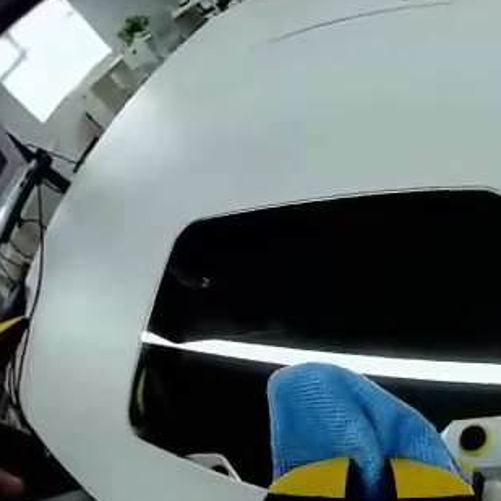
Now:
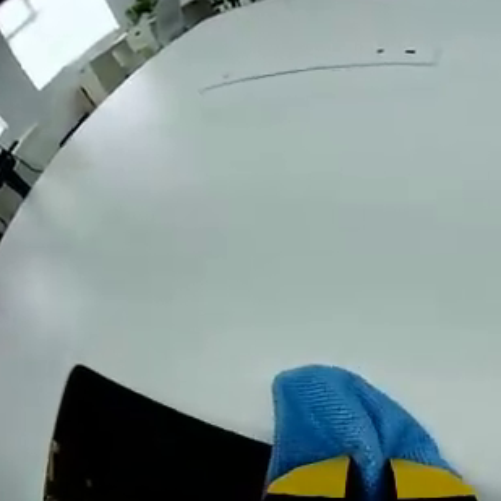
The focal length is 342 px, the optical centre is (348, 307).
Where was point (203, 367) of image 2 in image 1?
[330, 172]
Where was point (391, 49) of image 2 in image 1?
out of view
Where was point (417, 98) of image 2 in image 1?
[441, 20]
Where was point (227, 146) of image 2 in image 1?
[299, 66]
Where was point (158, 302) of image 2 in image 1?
[271, 154]
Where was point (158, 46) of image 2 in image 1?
[157, 58]
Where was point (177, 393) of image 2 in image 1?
[308, 195]
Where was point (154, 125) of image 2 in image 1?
[214, 76]
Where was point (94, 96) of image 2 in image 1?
[100, 119]
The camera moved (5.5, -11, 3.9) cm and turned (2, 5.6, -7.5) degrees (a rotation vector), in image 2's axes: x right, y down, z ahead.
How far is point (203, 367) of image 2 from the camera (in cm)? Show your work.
Same point in image 1: (330, 172)
Lens distortion: too large to triangulate
Estimated depth: about 16.5 cm
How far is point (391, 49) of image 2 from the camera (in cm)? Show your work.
Same point in image 1: out of view, so can't triangulate
Estimated depth: about 29.5 cm
